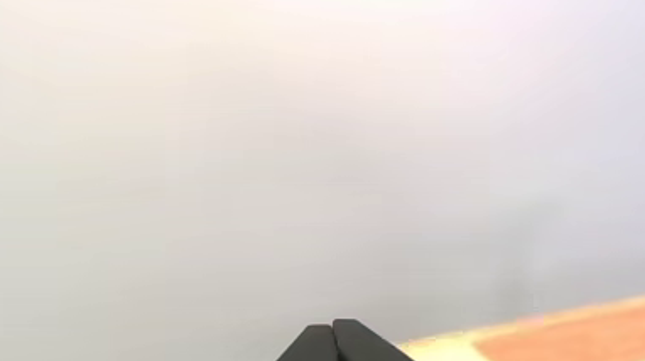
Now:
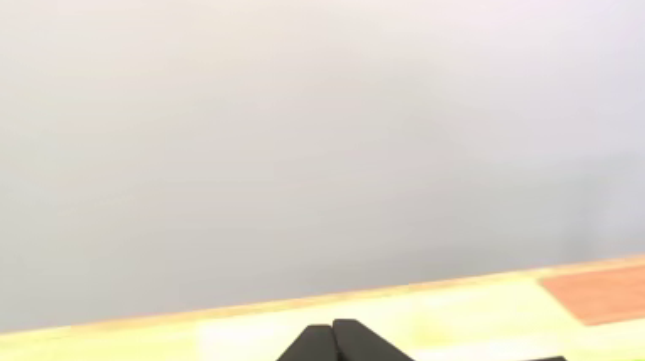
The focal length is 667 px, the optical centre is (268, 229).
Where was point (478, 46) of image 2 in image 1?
[403, 104]
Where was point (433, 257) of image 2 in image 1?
[372, 308]
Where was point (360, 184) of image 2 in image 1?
[297, 241]
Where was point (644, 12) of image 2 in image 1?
[553, 67]
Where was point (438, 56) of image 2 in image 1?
[365, 114]
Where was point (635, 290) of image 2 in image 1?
[561, 349]
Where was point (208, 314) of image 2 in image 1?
out of view
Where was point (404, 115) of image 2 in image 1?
[336, 172]
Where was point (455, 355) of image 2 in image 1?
out of view
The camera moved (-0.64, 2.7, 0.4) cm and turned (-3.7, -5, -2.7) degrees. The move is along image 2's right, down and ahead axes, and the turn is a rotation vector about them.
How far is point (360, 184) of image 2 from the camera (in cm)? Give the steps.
In image 1: (297, 241)
Lens distortion: small
Corrected for the turn = (297, 241) rotated by (3.7, 5, 2.7) degrees = (356, 201)
Disparity in y = 201 - 184 = 17 px
Pixels from centre = 201 - 229 = -28 px
Depth = (focal length * move down - pixels from centre * move ahead) / disparity = (667 * 2.7 - (-28) * 0.4) / 17 = (1800.9 - (-11.2)) / 17 = 1812.1 / 17 = 106.6 cm
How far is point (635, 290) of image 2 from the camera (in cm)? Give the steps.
In image 1: (561, 349)
Lens distortion: small
Corrected for the turn = (561, 349) rotated by (3.7, 5, 2.7) degrees = (625, 325)
Disparity in y = 325 - 290 = 35 px
Pixels from centre = 325 - 229 = 96 px
Depth = (focal length * move down - pixels from centre * move ahead) / disparity = (667 * 2.7 - 96 * 0.4) / 35 = (1800.9 - 38.4) / 35 = 1762.5 / 35 = 50.4 cm
